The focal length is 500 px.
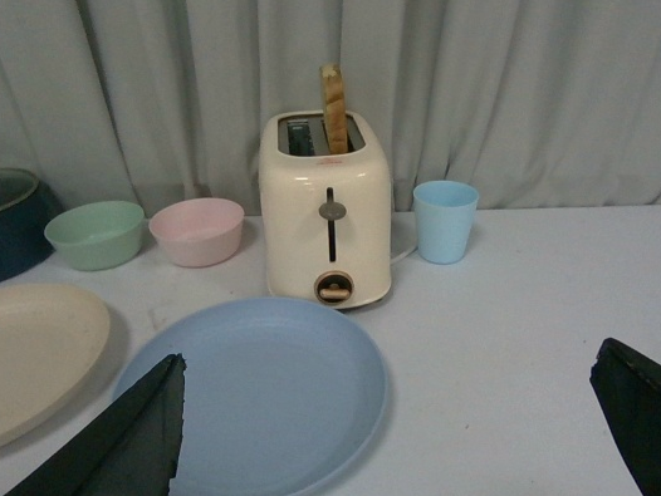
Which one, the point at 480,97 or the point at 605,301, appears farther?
the point at 480,97

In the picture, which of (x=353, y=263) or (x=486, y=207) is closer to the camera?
(x=353, y=263)

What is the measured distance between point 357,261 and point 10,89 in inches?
18.82

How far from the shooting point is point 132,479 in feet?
0.26

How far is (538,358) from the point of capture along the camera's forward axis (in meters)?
0.47

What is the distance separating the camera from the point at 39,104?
0.61 m

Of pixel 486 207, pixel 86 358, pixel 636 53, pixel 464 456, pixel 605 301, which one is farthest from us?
pixel 486 207

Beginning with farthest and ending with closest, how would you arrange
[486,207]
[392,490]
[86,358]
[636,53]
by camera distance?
[486,207], [636,53], [86,358], [392,490]

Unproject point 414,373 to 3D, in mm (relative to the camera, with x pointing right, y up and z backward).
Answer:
(76, -115, -459)

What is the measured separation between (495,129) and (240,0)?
0.35m

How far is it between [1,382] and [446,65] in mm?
571

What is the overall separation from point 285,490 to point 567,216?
0.56m

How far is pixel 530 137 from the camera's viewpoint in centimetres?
66.2

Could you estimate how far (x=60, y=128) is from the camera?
63.1 centimetres

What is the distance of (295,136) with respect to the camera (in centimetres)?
55.9

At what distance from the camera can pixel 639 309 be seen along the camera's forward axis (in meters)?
0.54

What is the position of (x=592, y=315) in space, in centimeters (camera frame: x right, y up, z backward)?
(27.6, -7.2, -52.6)

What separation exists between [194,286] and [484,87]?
0.43 m

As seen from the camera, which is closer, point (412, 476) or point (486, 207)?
point (412, 476)

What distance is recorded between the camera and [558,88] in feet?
2.06

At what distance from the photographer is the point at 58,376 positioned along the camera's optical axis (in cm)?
45.3

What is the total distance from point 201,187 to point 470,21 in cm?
40.3

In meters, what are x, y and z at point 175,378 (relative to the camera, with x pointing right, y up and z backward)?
(-0.029, -0.025, -0.095)
